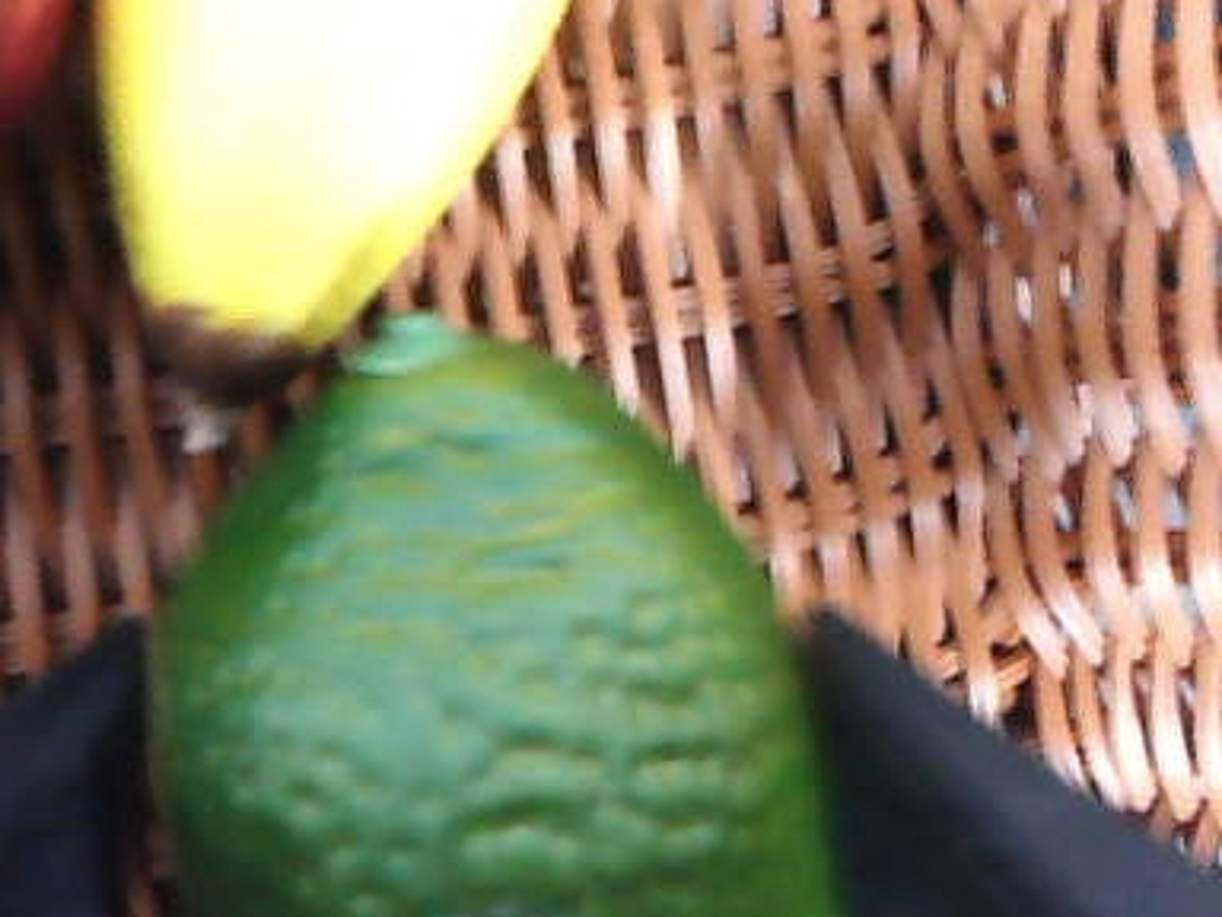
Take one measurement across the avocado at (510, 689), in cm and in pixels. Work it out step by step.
Physical span ≈ 4.4 cm
Edges: (151, 689), (800, 689)
Span in the image = 800 − 151 = 649 px
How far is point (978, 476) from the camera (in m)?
0.153
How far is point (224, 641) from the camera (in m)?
0.095
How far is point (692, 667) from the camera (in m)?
0.092
